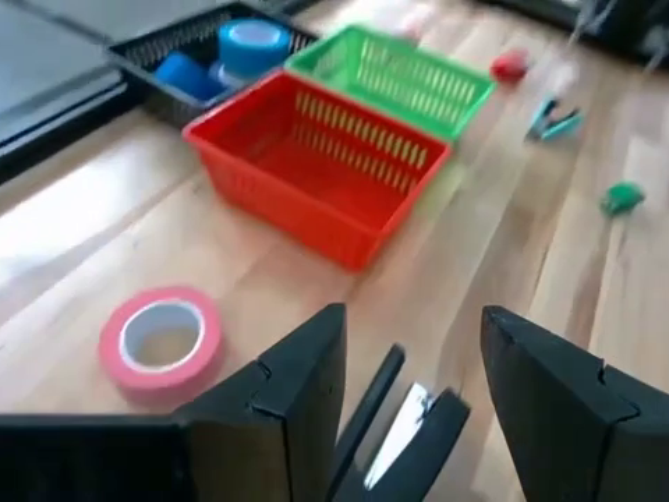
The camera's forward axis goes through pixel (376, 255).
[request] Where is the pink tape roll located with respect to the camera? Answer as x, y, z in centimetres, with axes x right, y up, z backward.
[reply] (-11.4, -3.0, -25.4)
